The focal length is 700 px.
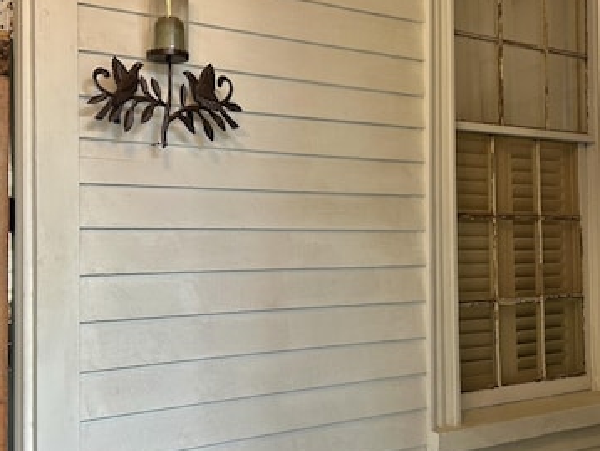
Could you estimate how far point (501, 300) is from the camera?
8.95 feet

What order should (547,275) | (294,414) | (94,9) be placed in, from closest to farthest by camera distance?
(94,9), (294,414), (547,275)

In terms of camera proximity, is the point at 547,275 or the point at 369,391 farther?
the point at 547,275

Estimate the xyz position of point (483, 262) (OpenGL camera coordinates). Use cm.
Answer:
(67, -14, -268)

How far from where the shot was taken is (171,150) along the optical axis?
1836mm

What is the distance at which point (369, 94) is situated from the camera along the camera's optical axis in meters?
2.28

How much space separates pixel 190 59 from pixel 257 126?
10.8 inches

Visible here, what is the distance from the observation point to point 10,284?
1704mm

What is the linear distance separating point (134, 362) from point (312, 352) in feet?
1.91

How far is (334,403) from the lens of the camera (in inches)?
84.7

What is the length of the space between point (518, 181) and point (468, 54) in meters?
0.53

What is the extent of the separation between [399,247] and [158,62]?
1005 mm

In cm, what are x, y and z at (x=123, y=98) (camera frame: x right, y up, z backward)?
(-43, 31, -169)

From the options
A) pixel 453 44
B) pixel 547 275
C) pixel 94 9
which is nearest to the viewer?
pixel 94 9

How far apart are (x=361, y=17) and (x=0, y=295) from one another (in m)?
1.38

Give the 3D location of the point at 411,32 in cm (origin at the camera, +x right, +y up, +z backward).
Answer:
(36, 64, -240)

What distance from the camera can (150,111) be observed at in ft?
5.75

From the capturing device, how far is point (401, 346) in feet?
7.65

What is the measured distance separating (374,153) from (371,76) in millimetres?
246

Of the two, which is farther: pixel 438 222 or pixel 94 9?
pixel 438 222

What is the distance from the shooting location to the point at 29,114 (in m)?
1.61

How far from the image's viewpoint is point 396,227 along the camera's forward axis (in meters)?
2.34

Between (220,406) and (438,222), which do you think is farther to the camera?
(438,222)
